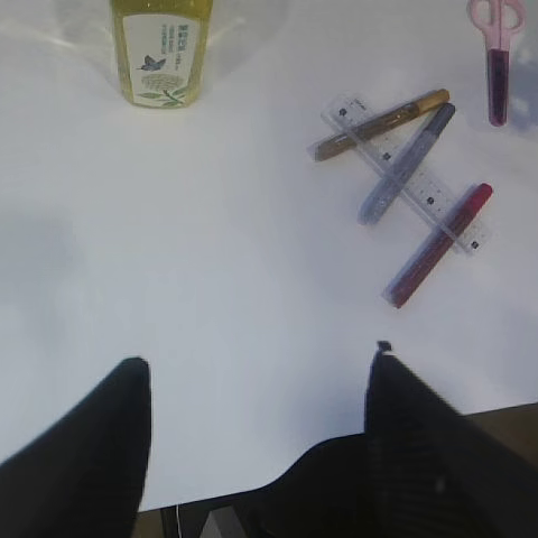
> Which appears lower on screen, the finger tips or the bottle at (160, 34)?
The finger tips
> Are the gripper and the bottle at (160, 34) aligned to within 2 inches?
No
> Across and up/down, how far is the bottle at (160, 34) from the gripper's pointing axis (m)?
0.055 meters to the left / 0.075 meters up
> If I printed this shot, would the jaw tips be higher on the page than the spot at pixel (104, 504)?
Yes
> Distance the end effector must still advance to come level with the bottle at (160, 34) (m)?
0.241 meters
